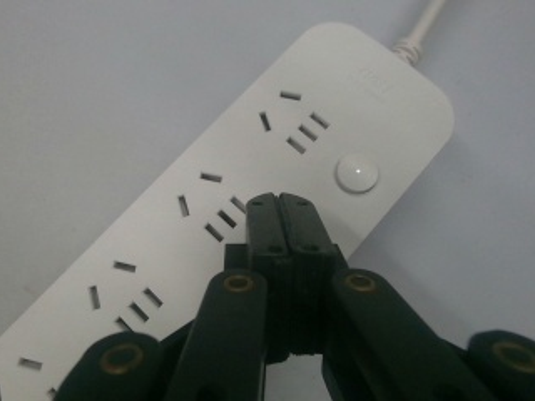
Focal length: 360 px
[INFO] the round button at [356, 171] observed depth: 12 cm.
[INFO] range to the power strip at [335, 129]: 13 cm.
